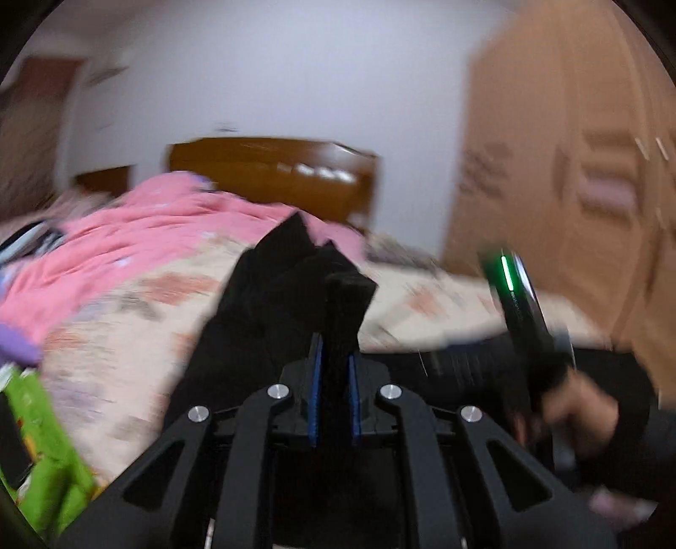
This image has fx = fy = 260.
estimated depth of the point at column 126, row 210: 89.4 centimetres
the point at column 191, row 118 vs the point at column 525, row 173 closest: the point at column 525, row 173
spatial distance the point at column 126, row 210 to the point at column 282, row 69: 159.1 centimetres
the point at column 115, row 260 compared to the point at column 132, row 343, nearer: the point at column 132, row 343
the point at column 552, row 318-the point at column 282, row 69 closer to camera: the point at column 552, row 318
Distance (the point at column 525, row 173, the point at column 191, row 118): 246.9 centimetres
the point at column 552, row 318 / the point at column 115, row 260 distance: 120.4 centimetres
